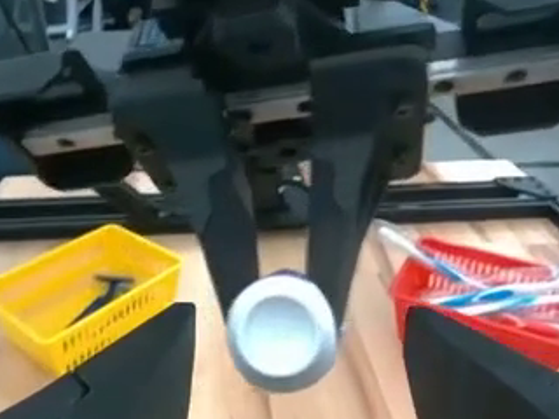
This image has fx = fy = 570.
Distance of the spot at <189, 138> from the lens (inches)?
Roughly 6.1 inches from the viewpoint.
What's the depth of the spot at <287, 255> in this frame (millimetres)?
Close to 634 millimetres.
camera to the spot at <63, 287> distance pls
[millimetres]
Looks like 533 millimetres.
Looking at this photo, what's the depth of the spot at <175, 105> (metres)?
Its depth is about 0.154 metres.
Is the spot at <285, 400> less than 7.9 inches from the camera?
no
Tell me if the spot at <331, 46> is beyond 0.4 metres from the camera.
no
